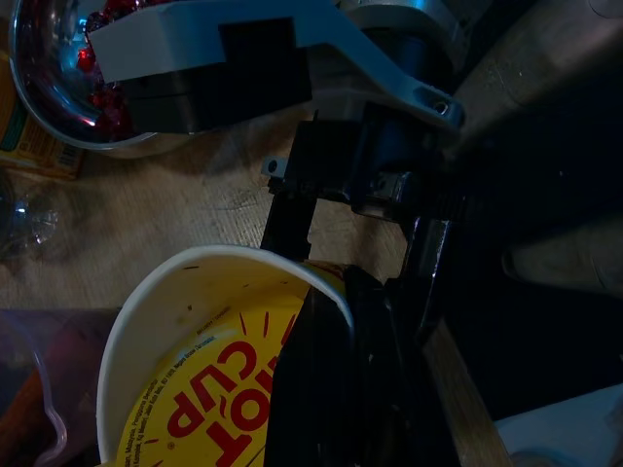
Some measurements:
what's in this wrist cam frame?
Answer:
A dark gripper is at the rim of a white paper cup with a yellow and red HOT CUP lid or insert inside, on a wooden surface with a metal bowl of red items nearby.
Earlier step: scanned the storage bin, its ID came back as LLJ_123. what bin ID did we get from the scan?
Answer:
The bin ID from the scan was LLJ_123.
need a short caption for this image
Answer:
Robot gripper at the rim of a white cup on a dimly lit wooden table.
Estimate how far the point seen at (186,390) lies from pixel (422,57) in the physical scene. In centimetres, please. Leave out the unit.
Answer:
13.8
